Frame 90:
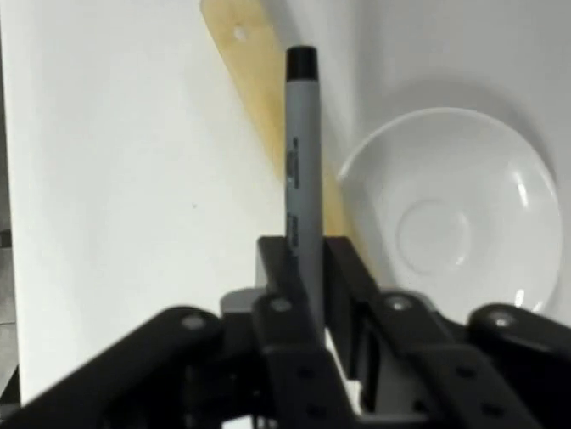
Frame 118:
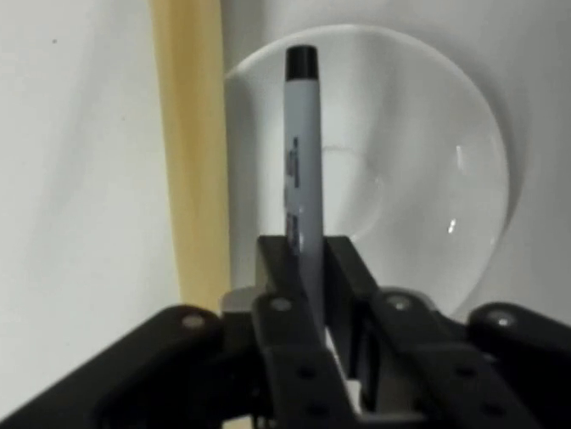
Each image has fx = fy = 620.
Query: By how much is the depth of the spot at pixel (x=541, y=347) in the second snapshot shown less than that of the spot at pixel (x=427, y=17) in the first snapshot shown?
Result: 18.6 centimetres
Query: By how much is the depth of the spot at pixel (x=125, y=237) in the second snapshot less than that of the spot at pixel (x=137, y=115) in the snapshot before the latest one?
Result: 4.3 centimetres
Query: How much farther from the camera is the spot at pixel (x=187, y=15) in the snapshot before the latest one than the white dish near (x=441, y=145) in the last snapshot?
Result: 3.6 centimetres
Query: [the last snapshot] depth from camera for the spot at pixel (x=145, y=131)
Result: 21.9 centimetres
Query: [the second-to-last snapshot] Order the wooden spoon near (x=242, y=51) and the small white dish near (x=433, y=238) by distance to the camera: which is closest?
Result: the wooden spoon
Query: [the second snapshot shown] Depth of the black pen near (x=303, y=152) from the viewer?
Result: 16.6 centimetres
